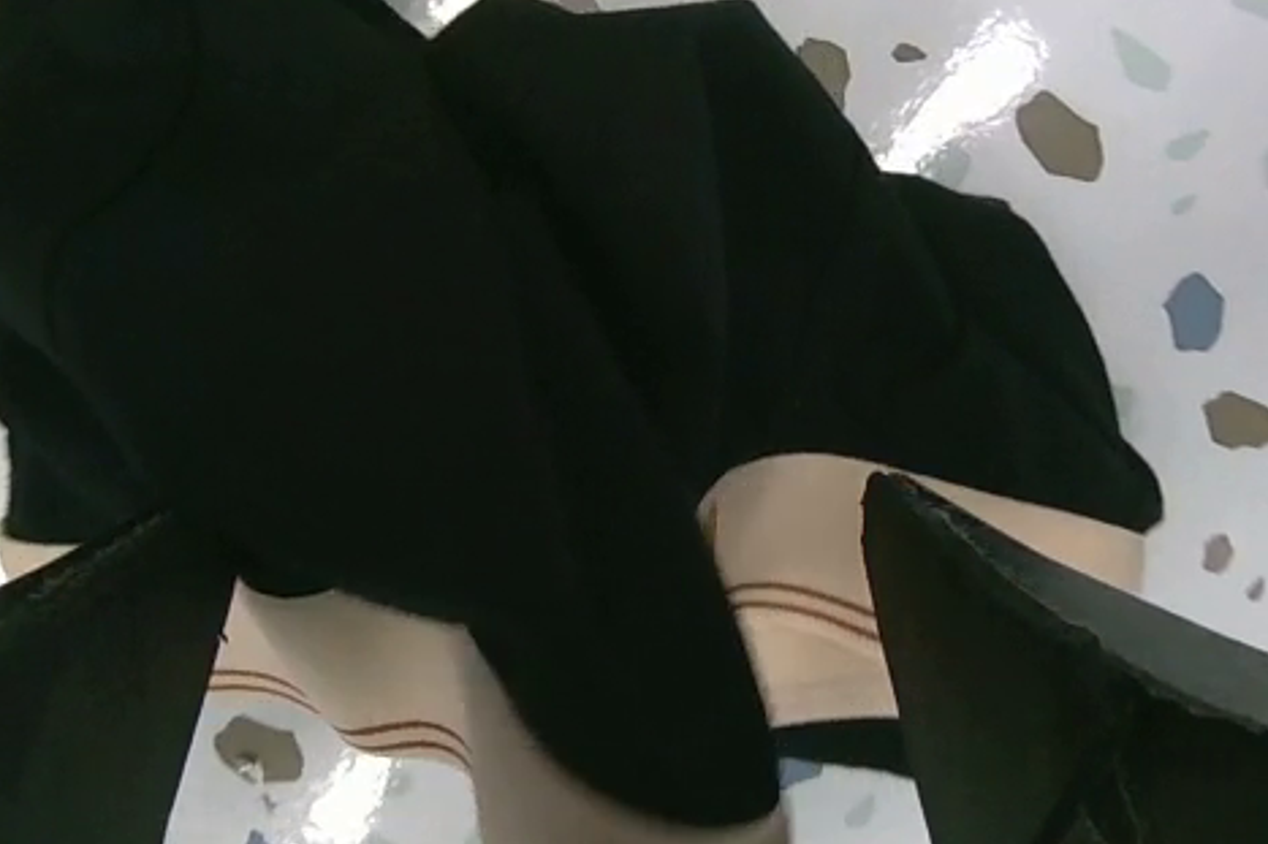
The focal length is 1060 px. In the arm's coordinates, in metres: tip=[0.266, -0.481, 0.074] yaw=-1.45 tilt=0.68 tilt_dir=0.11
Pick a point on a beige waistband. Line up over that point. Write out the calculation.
Beige waistband: at (813, 584)
Spot straight below the gripper: (553, 495)
Gap right in the image ≈ 0.045 m
Gap up in the image ≈ -0.030 m
Image right, in the arm's axes = (cos(yaw), sin(yaw)) = (cos(-1.45), sin(-1.45)) = (0.121, -0.993)
Image up, in the arm's axes = (-sin(yaw), cos(yaw)) = (0.993, 0.121)
Move = gap right · image right + gap up · image up = 0.045 · (0.121, -0.993) + (-0.030) · (0.993, 0.121) = (-0.024, -0.048) m
Goal = tip + move = (0.266, -0.481) + (-0.024, -0.048) = (0.242, -0.529) m
Length of the move = √((-0.024)² + (-0.048)²) = 0.054 m
Lined up before the move (within 0.02 m)? 0.054 ≥ 0.02, so no
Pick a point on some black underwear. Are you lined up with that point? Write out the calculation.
Black underwear: at (487, 337)
Spot straight below the gripper: (553, 495)
Gap right in the image ≈ -0.007 m
Gap up in the image ≈ 0.027 m
Image right, in the arm's axes = (cos(yaw), sin(yaw)) = (cos(-1.45), sin(-1.45)) = (0.121, -0.993)
Image up, in the arm's axes = (-sin(yaw), cos(yaw)) = (0.993, 0.121)
Move = gap right · image right + gap up · image up = -0.007 · (0.121, -0.993) + 0.027 · (0.993, 0.121) = (0.026, 0.010) m
Goal = tip + move = (0.266, -0.481) + (0.026, 0.010) = (0.292, -0.471) m
Length of the move = √(0.026² + 0.010²) = 0.028 m
Lined up (within 0.02 m)? 0.028 ≥ 0.02, so no
